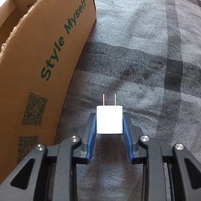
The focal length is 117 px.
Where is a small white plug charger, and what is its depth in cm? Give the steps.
Position in the image: (110, 118)
Edges: (96, 113), (122, 113)
Span in the image = 122 - 96 = 26 px
True span ≈ 2.6 cm
Depth = focal length * true span / span in the image = 117 * 2.6 / 26 = 11.7 cm
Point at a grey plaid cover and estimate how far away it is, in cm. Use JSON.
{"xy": [178, 50], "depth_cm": 16.6}
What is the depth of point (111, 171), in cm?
12.4
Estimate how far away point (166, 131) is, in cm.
13.4
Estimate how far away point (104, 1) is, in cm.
21.2
